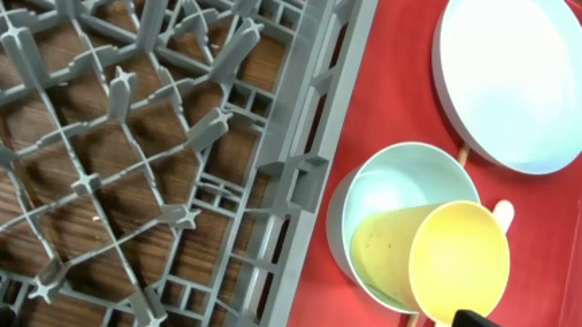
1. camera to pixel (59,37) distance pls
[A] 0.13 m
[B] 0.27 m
B
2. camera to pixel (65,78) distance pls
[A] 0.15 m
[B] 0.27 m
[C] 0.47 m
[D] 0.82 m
B
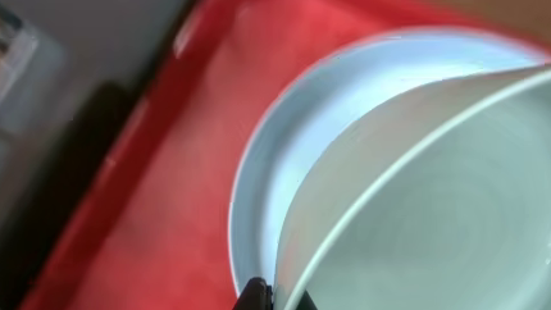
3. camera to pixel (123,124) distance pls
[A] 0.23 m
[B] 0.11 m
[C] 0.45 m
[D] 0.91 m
A
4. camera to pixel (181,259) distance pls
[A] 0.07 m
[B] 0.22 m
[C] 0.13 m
B
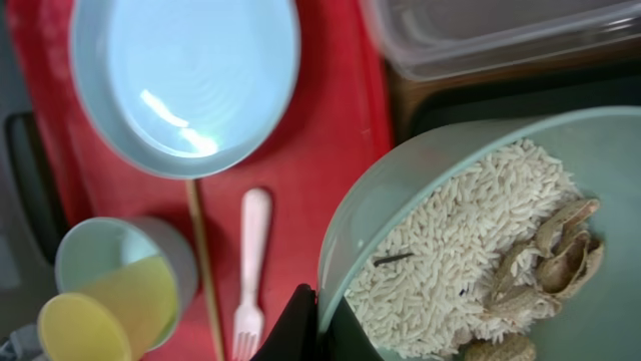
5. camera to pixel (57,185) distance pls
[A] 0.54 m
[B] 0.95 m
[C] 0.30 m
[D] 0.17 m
C
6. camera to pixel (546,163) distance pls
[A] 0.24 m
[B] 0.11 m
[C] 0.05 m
B
